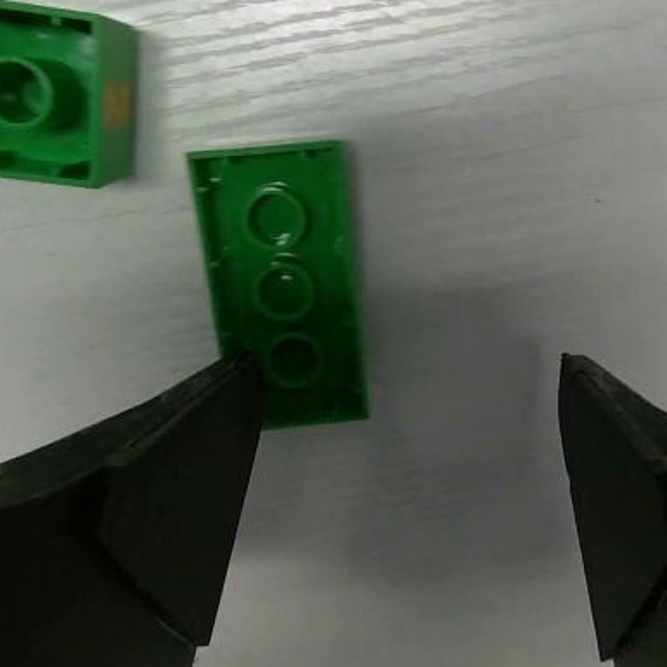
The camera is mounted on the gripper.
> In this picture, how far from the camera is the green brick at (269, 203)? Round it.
15 cm
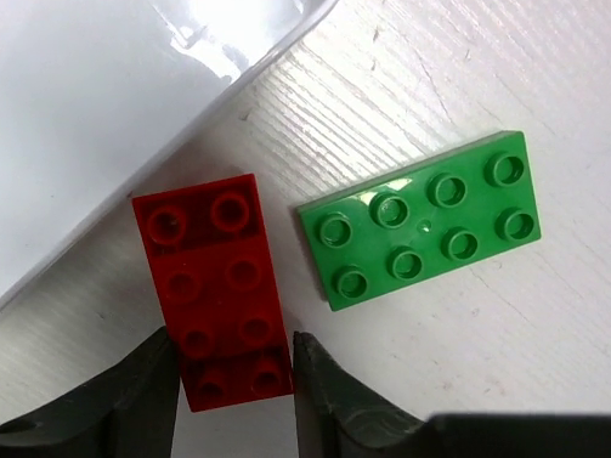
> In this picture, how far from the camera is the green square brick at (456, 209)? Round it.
13 cm
